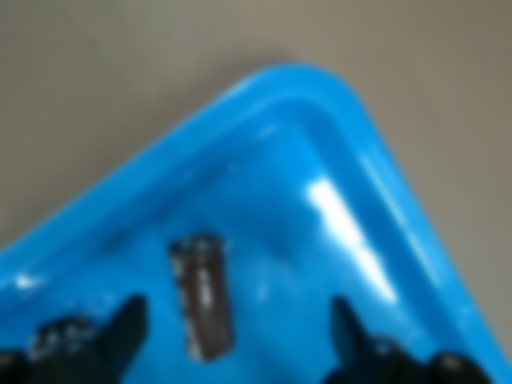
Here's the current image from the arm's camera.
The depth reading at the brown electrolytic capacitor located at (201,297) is 153 mm.
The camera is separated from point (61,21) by 153 mm.
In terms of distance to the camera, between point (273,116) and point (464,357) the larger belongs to point (273,116).
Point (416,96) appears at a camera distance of 164 mm.
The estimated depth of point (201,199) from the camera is 172 mm.
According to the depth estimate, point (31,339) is 163 mm from the camera.
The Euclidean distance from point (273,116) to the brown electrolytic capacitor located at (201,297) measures 96 mm.
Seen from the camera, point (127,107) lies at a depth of 162 mm.
